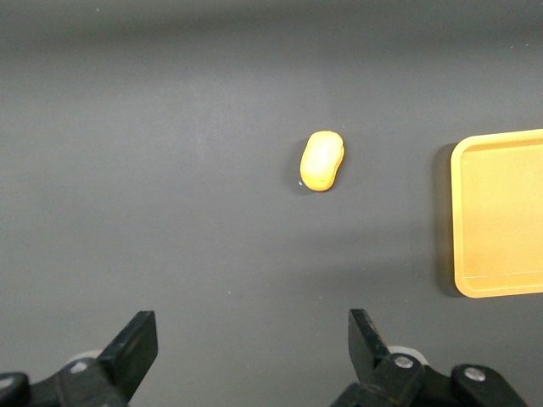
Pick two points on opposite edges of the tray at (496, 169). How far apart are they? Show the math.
True size ~ 26.2 cm
Edge pixels: (497, 134), (497, 295)
Apparent size = 295 - 134 = 161 px
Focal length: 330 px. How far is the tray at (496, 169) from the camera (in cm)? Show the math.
Depth = focal length * true size / apparent size = 330 * 26.2 / 161 = 53.7 cm
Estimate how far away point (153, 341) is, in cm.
14.7
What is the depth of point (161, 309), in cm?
58.2
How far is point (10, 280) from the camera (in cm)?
58.3
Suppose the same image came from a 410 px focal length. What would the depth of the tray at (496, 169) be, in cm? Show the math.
Depth = focal length * true size / apparent size = 410 * 26.2 / 161 = 66.7 cm
